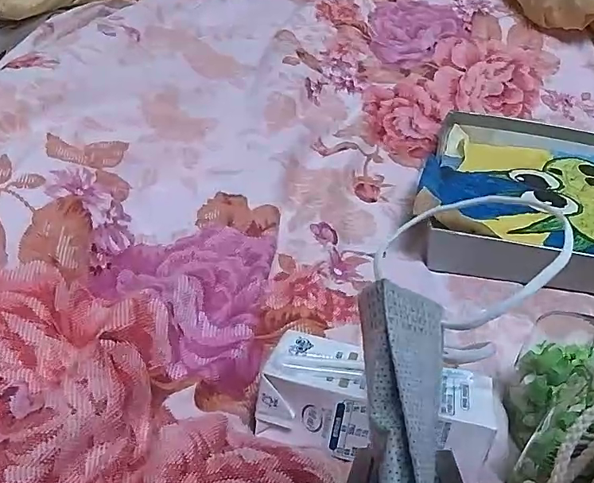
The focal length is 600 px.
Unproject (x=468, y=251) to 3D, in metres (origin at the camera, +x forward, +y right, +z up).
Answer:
(0.417, 0.123, -0.006)

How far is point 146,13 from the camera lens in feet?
2.025

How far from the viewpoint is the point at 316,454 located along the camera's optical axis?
261 mm

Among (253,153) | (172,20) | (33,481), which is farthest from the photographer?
(172,20)

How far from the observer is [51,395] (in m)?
0.228

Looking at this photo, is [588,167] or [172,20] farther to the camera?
[172,20]

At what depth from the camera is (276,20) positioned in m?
0.669

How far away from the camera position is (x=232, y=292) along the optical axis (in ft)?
1.114

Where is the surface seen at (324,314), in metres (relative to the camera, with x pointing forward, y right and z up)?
(0.363, 0.016, -0.045)

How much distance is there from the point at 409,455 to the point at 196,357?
7.74 inches

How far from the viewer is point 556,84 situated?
69.3 cm

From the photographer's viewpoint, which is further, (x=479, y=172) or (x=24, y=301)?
(x=479, y=172)

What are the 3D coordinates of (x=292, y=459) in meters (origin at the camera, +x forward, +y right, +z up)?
(0.250, -0.004, -0.095)

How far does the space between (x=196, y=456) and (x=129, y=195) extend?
0.193 meters

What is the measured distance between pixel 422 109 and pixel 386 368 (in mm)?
551

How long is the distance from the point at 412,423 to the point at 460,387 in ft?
0.553

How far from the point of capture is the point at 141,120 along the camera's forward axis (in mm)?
445

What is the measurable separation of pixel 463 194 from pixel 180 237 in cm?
27.2

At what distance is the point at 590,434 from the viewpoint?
0.205 m

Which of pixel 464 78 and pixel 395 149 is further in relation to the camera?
pixel 464 78

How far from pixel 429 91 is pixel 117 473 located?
1.835ft

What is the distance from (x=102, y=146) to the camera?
1.277 ft

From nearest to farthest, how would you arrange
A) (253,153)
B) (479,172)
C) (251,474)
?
(251,474), (253,153), (479,172)
